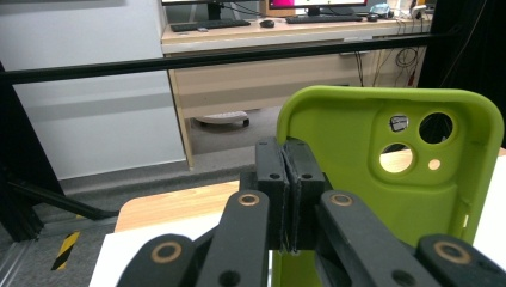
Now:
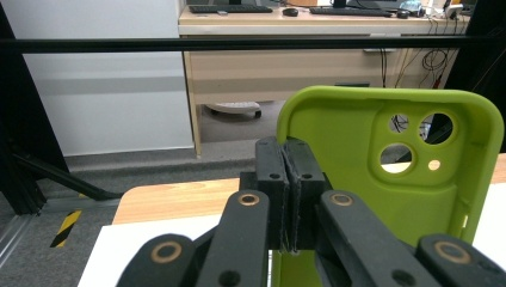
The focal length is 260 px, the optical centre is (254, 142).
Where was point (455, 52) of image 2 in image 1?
[424, 49]
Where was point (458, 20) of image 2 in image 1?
[424, 20]
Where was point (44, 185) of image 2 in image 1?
[41, 210]
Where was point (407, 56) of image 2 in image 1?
[381, 56]
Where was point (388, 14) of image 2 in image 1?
[359, 19]
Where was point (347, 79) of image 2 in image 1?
[327, 82]
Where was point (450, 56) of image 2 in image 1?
[420, 53]
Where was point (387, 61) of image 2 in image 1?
[362, 62]
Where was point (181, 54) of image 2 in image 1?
[167, 72]
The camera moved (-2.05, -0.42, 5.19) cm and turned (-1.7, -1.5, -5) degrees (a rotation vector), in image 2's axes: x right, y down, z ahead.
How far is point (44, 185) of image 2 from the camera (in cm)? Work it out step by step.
In image 1: (41, 210)
Lens distortion: small
Corrected for the turn = (41, 210) rotated by (1.7, 1.5, 5) degrees = (49, 183)
Disparity in x = 49 − 44 = 5 px, too small to triangulate
Estimated depth ≈ 130.9 cm
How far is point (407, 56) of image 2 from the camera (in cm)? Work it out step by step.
In image 1: (381, 56)
Lens distortion: small
Corrected for the turn = (381, 56) rotated by (1.7, 1.5, 5) degrees = (398, 58)
Disparity in x = 398 − 407 = -9 px, too small to triangulate
Estimated depth ≈ 141.3 cm
